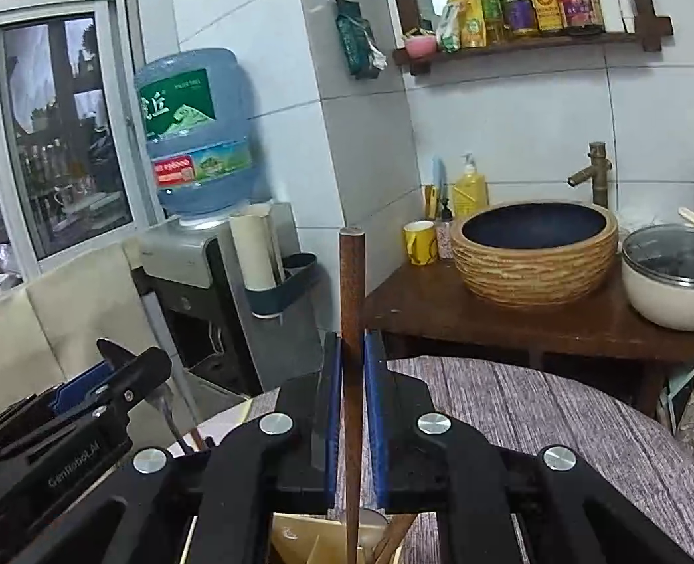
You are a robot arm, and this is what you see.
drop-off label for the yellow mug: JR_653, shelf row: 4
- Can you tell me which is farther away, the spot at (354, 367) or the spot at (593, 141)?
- The spot at (593, 141), by depth.
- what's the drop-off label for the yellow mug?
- JR_653
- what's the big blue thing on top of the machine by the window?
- a large water bottle
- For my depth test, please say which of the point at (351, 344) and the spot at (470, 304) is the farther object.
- Farther: the spot at (470, 304)
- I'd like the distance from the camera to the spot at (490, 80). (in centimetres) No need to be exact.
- It's 95 centimetres away.
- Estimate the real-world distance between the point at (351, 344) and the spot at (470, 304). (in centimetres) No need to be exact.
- ~78 centimetres
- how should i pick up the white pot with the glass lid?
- keep it level and hold it from both sides so the lid doesn't slide off.
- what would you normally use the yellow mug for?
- drinking hot or cold drinks
